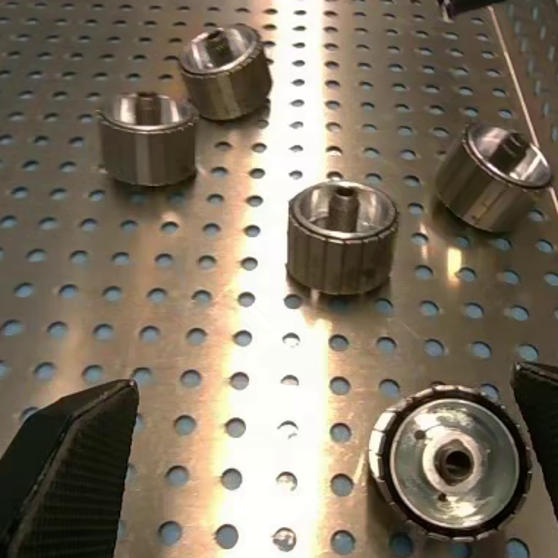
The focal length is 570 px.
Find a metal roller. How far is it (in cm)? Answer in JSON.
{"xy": [343, 221], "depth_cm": 18.3}
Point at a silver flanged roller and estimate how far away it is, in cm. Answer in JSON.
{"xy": [226, 68], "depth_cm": 22.4}
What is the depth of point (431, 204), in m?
0.214
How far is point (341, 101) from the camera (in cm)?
24.7
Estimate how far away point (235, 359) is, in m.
0.178
